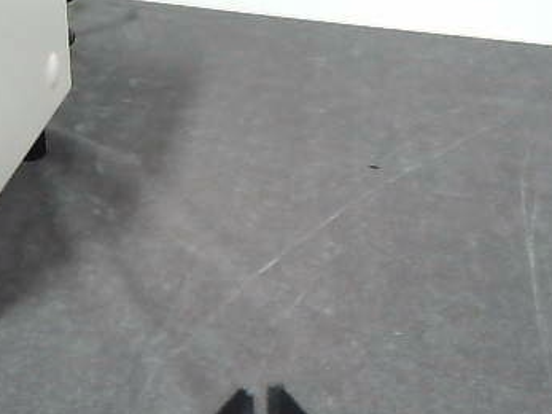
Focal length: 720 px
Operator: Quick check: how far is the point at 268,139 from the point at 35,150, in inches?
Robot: 5.8 in.
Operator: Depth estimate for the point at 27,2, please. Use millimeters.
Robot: 332 mm.
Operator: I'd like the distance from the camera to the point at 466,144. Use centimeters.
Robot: 49.9 cm.
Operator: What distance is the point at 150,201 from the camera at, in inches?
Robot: 15.4 in.
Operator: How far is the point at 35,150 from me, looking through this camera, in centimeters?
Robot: 41.3 cm.
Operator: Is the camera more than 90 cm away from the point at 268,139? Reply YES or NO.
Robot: NO.
